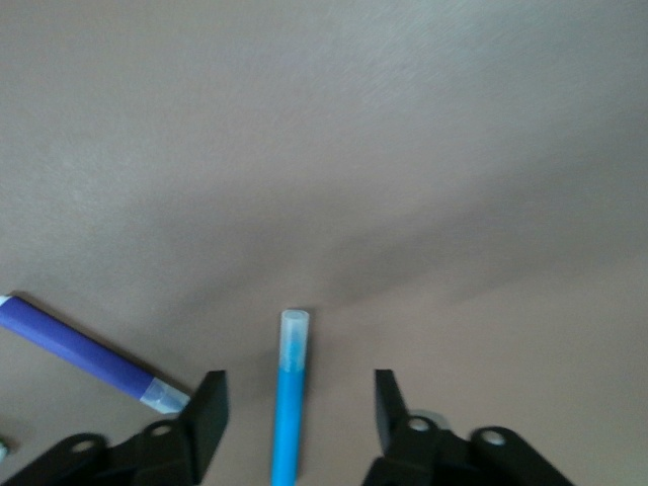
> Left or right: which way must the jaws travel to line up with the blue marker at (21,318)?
Left
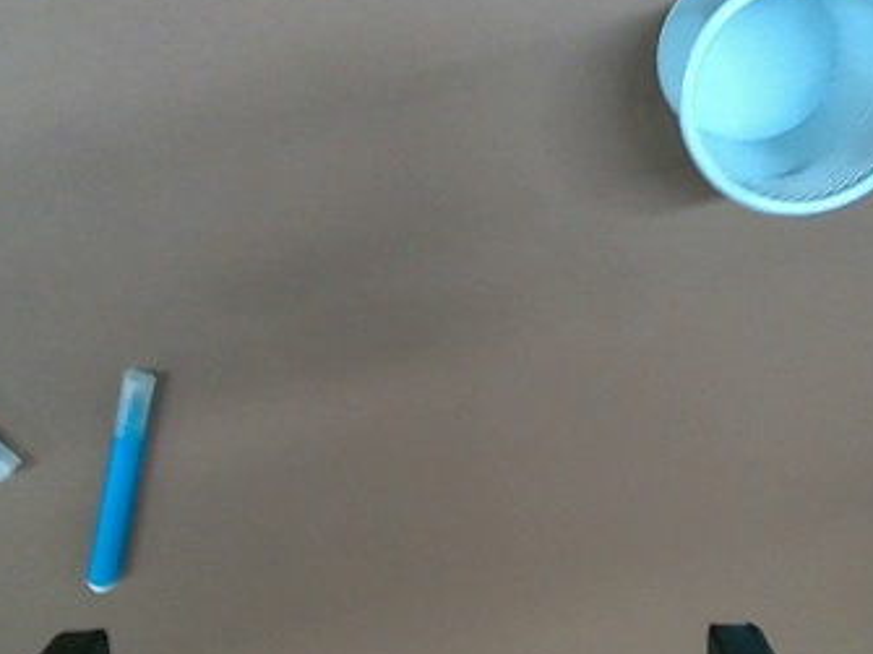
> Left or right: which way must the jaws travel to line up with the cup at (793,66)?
Right
